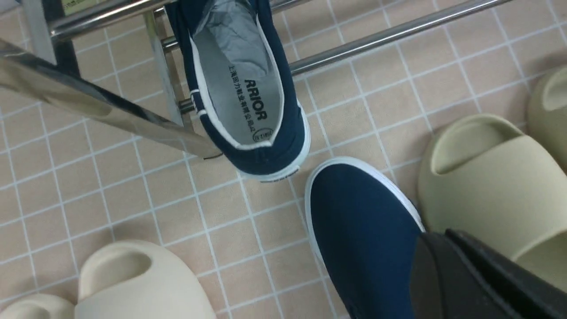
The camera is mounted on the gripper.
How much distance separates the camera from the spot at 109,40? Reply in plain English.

Depth: 44.6 centimeters.

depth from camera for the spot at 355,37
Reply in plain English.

Depth: 40.3 centimeters.

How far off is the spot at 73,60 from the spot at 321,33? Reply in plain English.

Roughly 26.4 centimeters.

